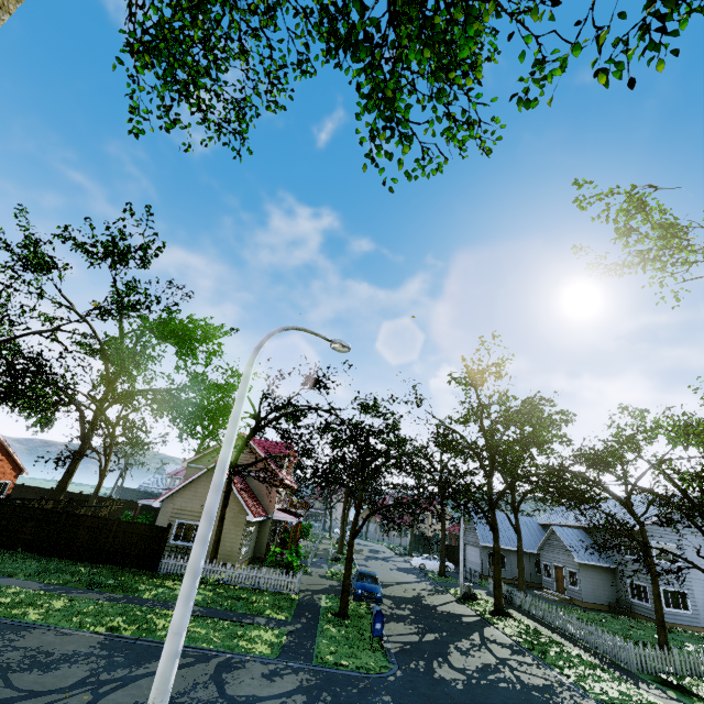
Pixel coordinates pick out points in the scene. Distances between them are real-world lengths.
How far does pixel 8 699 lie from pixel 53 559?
14.5 m

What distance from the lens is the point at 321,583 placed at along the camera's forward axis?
23844 millimetres

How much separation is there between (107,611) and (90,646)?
313 cm

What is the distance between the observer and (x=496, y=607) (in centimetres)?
2238

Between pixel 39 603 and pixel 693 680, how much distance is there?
27.1m

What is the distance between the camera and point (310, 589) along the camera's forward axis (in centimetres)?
2184

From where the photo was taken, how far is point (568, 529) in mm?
33125

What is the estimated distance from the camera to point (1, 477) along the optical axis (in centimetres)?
3162

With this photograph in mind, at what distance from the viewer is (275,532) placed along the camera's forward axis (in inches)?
1219

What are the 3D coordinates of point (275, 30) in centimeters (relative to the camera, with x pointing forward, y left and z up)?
(1330, 289, 1216)

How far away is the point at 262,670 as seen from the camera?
1096cm

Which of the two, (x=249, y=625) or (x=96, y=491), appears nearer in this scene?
(x=249, y=625)

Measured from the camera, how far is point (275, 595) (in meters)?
19.0

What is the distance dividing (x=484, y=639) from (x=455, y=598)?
385 inches

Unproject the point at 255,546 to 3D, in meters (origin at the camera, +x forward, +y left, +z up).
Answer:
(27.97, 7.65, -15.43)

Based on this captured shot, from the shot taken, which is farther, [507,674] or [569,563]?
[569,563]

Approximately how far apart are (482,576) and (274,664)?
1259 inches

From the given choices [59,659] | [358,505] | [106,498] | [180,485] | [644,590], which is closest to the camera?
[59,659]

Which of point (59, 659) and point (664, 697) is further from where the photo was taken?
point (664, 697)

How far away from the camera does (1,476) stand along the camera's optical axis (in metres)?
31.6

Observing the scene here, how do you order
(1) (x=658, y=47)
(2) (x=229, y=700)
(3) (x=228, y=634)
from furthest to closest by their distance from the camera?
(3) (x=228, y=634)
(2) (x=229, y=700)
(1) (x=658, y=47)

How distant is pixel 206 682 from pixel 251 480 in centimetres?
2067

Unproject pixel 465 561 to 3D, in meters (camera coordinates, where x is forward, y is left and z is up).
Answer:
(41.22, -13.33, -24.54)
